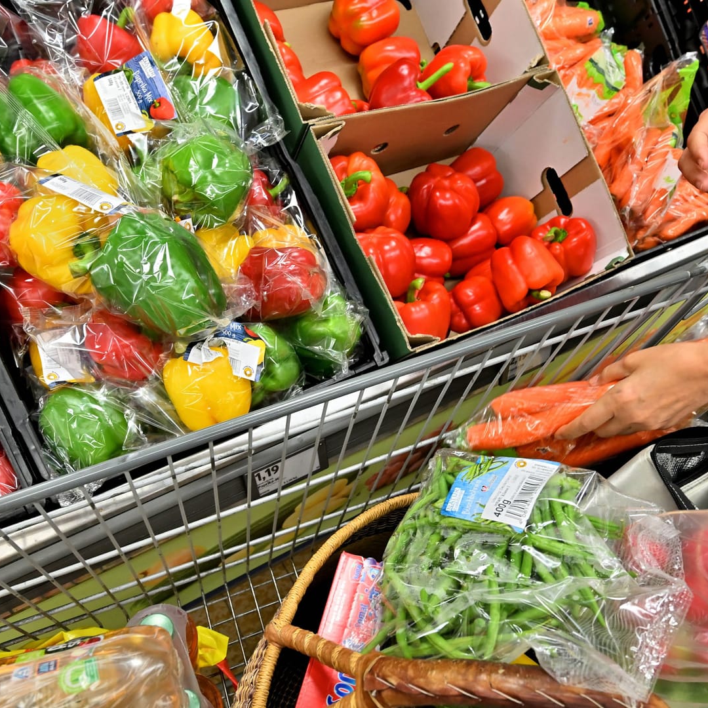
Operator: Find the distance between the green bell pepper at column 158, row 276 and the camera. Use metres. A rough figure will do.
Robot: It's roughly 0.58 metres from the lens.
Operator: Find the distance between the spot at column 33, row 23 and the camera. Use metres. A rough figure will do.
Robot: It's roughly 0.74 metres from the lens.
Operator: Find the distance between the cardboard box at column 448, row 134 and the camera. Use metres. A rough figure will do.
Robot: It's roughly 0.94 metres from the lens.
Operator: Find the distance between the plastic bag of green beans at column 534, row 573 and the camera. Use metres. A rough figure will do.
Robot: It's roughly 0.49 metres from the lens.
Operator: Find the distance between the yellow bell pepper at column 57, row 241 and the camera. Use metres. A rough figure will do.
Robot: It's roughly 0.59 metres from the lens.
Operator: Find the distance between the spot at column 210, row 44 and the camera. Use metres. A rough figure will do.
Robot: It's roughly 0.76 metres from the lens.
